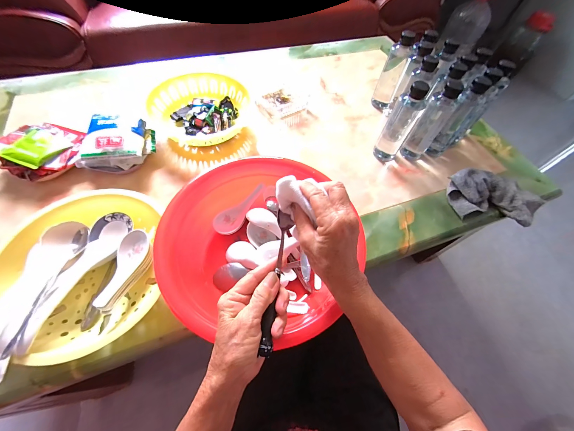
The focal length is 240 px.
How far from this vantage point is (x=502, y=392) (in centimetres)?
82.0

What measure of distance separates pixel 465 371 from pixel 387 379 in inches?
32.73

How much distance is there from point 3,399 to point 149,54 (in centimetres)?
126.2

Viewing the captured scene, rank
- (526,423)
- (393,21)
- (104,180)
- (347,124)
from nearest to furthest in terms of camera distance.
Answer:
(104,180)
(347,124)
(526,423)
(393,21)

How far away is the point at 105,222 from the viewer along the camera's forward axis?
422 mm

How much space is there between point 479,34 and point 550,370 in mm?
1720

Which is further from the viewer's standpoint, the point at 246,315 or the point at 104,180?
the point at 104,180

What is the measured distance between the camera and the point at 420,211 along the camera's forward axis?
1.681ft

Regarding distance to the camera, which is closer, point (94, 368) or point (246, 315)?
point (246, 315)

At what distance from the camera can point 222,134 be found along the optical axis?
534 millimetres

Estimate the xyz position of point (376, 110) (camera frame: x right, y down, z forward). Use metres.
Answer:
(0.252, -0.295, 0.680)

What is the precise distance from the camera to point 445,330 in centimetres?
87.0

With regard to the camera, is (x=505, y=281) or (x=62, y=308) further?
(x=505, y=281)

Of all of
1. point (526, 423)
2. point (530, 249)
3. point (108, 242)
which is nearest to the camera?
point (108, 242)

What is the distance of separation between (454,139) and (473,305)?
669 millimetres

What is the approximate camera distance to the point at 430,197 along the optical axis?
0.538 m

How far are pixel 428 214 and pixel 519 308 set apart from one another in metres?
0.833

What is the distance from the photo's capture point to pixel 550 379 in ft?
2.625

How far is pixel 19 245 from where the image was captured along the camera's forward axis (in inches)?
14.62

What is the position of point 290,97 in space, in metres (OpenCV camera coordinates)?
(0.010, -0.327, 0.675)

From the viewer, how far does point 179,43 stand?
1122mm

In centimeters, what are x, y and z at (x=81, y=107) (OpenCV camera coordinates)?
(-54.3, -28.5, 64.1)

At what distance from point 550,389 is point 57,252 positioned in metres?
1.403
